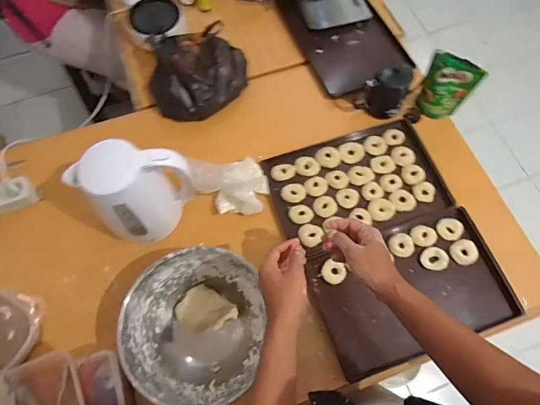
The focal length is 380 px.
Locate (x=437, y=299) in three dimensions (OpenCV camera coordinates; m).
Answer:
(0.333, 0.192, 0.750)

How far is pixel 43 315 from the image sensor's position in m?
0.740

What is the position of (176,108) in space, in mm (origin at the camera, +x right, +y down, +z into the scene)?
(-211, -212, 852)

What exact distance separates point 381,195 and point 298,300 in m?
0.400

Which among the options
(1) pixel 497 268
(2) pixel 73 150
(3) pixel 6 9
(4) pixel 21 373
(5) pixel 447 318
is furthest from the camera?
(3) pixel 6 9

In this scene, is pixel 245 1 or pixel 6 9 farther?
pixel 6 9

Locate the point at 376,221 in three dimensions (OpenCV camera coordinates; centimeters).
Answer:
(22.6, 4.1, 80.5)

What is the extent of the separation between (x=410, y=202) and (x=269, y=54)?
496 millimetres

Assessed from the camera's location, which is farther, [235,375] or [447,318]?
[235,375]

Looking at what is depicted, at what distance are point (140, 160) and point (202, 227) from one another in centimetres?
24.0

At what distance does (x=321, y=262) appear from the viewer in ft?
2.508

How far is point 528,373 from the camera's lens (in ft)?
1.357

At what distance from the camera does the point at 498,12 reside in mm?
1966

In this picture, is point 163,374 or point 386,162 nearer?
point 163,374

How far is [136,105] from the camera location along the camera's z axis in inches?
37.36

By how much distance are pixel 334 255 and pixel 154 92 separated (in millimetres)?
553

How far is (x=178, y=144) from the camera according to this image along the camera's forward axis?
94.1 centimetres

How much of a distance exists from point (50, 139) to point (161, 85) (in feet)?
0.877

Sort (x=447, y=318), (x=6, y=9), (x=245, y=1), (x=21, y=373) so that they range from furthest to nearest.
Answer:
(x=6, y=9) > (x=245, y=1) > (x=21, y=373) > (x=447, y=318)

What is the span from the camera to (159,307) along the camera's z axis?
0.722m

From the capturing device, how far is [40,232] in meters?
0.824

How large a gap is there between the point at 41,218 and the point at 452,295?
0.875m

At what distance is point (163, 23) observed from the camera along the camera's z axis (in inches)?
37.06
